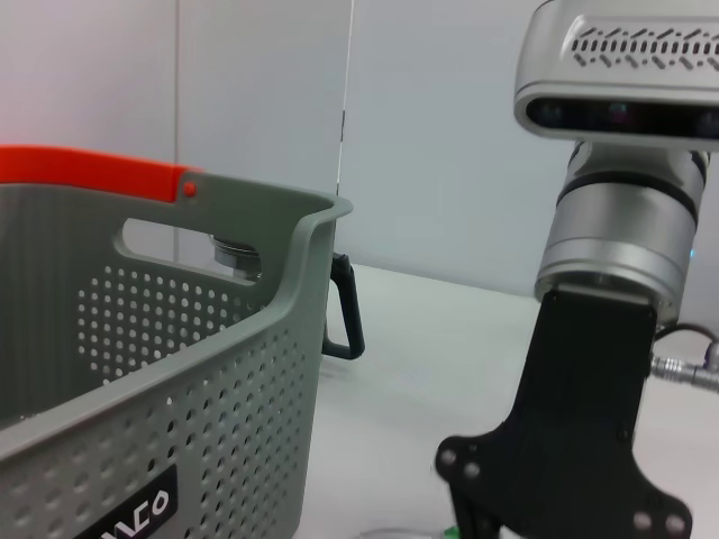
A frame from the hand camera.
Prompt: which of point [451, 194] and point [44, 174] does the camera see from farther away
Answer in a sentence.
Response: Point [451, 194] is further.

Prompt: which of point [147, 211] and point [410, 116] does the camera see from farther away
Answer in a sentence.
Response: Point [410, 116] is further.

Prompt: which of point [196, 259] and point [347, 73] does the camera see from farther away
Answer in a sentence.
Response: Point [347, 73] is further.

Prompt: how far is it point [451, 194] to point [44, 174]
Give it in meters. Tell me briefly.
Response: Roughly 0.586 metres in a straight line.

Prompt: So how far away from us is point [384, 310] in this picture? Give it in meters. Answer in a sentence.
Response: It's about 0.794 metres away.

